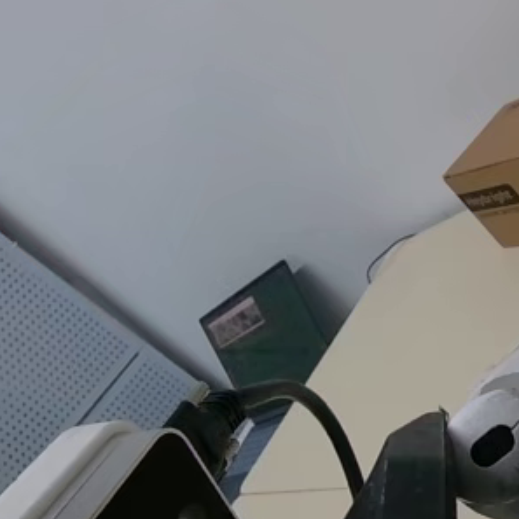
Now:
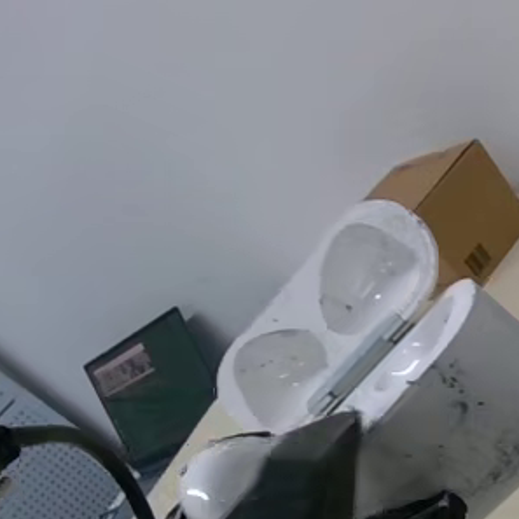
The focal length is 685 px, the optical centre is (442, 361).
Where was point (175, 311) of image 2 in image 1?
[283, 264]
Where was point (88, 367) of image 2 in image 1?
[203, 321]
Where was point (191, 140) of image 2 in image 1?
[297, 89]
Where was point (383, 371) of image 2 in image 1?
moved
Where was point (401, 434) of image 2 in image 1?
moved
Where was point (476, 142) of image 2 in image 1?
out of view
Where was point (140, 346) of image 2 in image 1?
[251, 299]
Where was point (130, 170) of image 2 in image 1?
[238, 123]
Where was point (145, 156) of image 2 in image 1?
[253, 108]
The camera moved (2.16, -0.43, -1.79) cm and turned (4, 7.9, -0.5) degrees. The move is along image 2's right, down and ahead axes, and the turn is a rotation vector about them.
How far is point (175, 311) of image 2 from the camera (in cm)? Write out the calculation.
Match in image 1: (283, 264)
Lens distortion: small
Corrected for the turn = (283, 264) rotated by (-4, -7.9, 0.5) degrees = (182, 308)
Parallax in x = 182 − 175 = 7 px, too small to triangulate
Depth ≈ 108.1 cm
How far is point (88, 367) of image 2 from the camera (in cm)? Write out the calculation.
Match in image 1: (203, 321)
Lens distortion: small
Corrected for the turn = (203, 321) rotated by (-4, -7.9, 0.5) degrees = (92, 365)
Parallax in x = 92 − 88 = 4 px, too small to triangulate
Depth ≈ 125.2 cm
